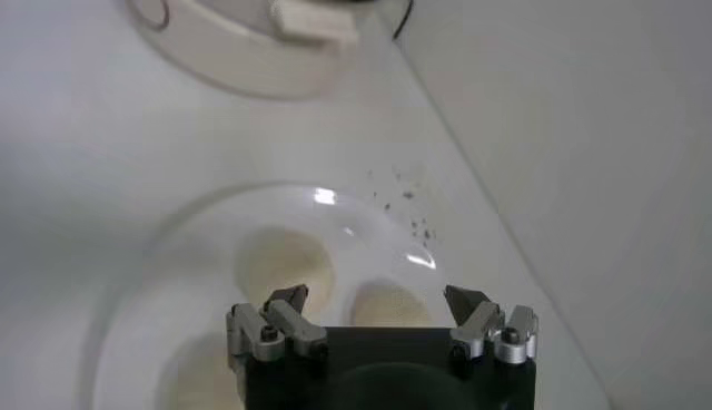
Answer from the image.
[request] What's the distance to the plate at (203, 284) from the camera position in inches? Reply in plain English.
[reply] Roughly 11.4 inches.
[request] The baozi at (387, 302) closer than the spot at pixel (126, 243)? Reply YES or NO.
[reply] NO
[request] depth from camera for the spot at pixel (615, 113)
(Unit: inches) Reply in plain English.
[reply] Approximately 15.3 inches.
